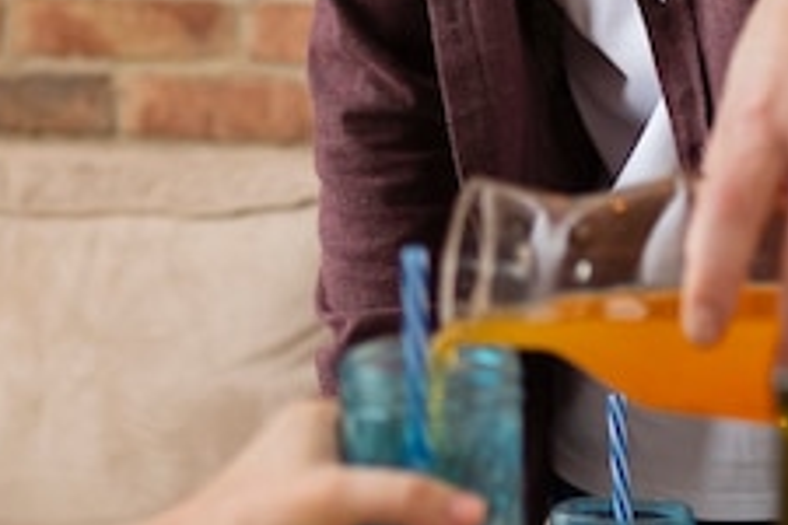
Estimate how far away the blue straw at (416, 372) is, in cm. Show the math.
Edges: (416, 246), (416, 469)
Actual size ≈ 7.8 cm
Apparent size = 469 - 246 = 223 px
Focal length ≈ 3140 px
Distance from the camera = focal length × actual size / apparent size = 3140 × 7.8 / 223 = 109.8 cm
